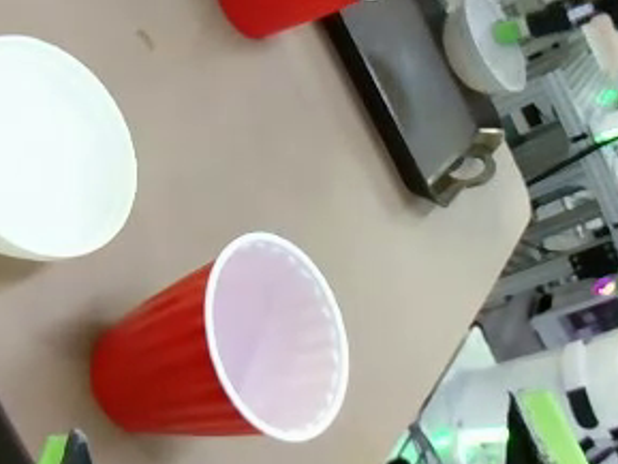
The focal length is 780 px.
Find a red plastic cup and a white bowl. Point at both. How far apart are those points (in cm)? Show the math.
Red plastic cup: at (202, 370), depth ≈ 32.2 cm
White bowl: at (31, 155), depth ≈ 34.8 cm
Offset across the image ≈ 12.3 cm
Depth offset = 34.8 - 32.2 = 2.6 cm
Straight-line distance = √(offset across the image² + depth offset²) = √(12.3² + 2.6²) = 12.6 cm
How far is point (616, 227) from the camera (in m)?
2.247
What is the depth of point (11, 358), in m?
0.350
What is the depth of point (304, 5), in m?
0.571
